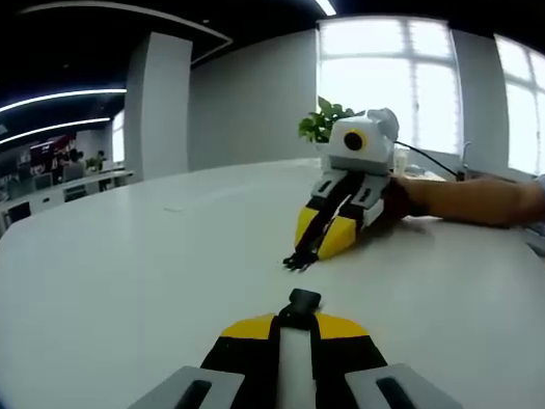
Prompt: how far is the point at column 127, row 142 from the point at column 339, row 50 in real life
Options: 1.47m | 6.35m | 3.05m | 0.71m
Response: 3.05m

Prompt: From this vantage point, how far off is the point at column 212, row 267?
Options: 0.19m | 0.10m
Response: 0.19m

Prompt: How much distance separates the camera from the point at column 339, row 50?
Options: 2.02m | 4.21m | 6.08m | 2.91m
Response: 2.02m

Prompt: Who is nearer to the camera, the point at column 387, row 152 or the point at column 359, row 101?
Options: the point at column 359, row 101 | the point at column 387, row 152
Response: the point at column 387, row 152

Prompt: Please give distance of the point at column 420, row 337 from the point at column 359, row 101.
Options: 5.30m | 2.47m
Response: 2.47m

Prompt: Guess how far the point at column 127, row 142 is from the lens.
Options: 1.32m | 0.67m | 0.34m | 2.59m
Response: 2.59m

